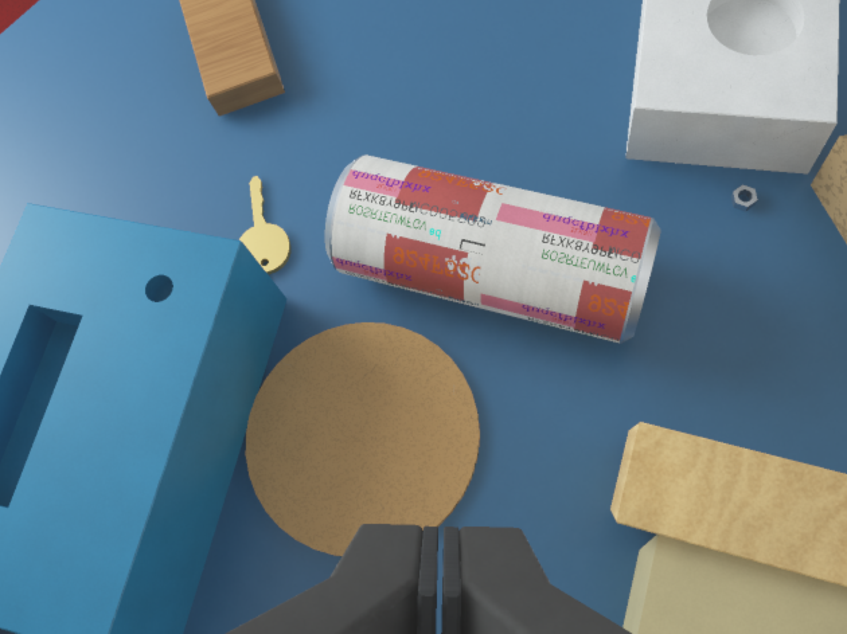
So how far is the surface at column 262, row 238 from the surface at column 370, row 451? 117 millimeters
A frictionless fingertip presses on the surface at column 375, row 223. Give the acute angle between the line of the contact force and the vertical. 26°
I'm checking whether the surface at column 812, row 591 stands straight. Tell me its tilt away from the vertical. 90°
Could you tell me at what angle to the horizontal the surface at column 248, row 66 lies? 0°
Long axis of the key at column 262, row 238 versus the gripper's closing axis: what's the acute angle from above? 69°
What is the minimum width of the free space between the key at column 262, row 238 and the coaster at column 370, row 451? 40 millimeters
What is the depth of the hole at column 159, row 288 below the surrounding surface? 9 millimeters
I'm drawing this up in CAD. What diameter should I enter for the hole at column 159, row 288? 11 millimeters
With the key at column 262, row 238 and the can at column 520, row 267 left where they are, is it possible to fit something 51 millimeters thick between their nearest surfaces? No
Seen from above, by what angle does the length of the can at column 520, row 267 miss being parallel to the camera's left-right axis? 18°
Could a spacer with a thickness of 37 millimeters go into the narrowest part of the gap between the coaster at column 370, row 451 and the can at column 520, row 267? No
